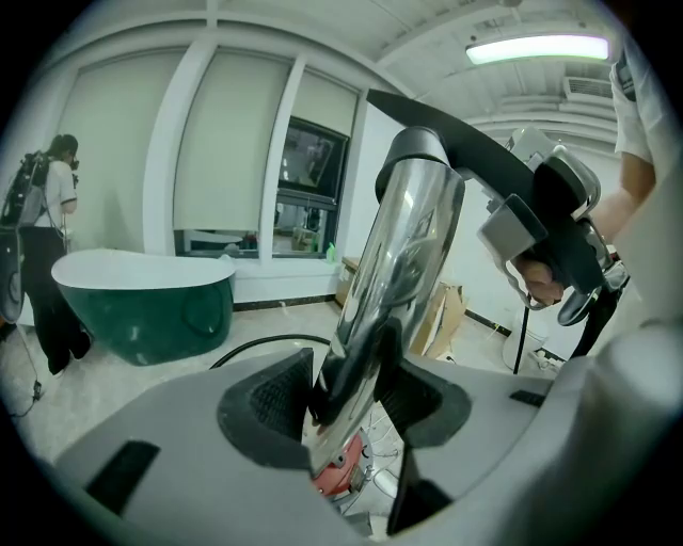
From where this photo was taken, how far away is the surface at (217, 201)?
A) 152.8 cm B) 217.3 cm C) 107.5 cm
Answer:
C
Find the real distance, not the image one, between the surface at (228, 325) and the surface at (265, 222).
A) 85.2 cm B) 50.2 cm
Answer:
A
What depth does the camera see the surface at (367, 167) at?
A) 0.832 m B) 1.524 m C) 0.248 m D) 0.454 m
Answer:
B
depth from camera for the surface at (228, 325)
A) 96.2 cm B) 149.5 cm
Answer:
A
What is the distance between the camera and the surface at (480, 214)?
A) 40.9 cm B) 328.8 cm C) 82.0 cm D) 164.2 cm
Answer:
D
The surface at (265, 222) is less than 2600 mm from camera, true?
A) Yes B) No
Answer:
A
